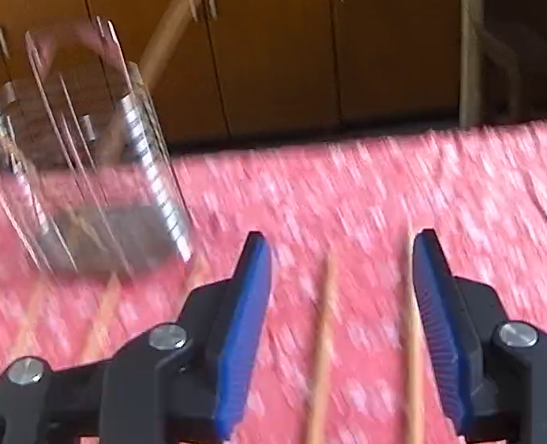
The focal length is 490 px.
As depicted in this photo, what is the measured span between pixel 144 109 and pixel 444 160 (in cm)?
26.7

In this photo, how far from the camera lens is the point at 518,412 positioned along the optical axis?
6.7 centimetres

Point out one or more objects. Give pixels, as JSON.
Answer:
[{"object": "clear wire utensil holder", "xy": [84, 166]}]

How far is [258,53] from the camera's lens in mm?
1429

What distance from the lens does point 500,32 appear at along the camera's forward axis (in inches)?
42.34

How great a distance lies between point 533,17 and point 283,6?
0.74 metres

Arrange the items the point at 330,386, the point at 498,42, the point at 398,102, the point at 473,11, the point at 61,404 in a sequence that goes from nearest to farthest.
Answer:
the point at 61,404
the point at 330,386
the point at 498,42
the point at 473,11
the point at 398,102

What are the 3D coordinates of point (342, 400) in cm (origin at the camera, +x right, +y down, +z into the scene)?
(3.6, 10.4, 26.4)

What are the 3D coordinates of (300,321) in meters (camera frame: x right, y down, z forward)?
(0.016, 0.065, 0.313)

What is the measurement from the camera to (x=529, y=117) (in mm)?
1064

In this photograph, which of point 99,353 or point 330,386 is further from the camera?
point 99,353

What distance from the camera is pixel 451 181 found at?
0.40m

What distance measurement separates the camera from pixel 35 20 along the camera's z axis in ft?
4.46

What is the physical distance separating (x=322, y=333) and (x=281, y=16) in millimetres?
1243

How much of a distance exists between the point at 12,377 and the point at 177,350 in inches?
1.23

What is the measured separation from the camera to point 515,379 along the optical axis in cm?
7.2

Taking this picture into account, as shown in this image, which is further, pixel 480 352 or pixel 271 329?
pixel 271 329

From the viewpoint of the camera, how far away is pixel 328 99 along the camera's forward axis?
153.4 centimetres
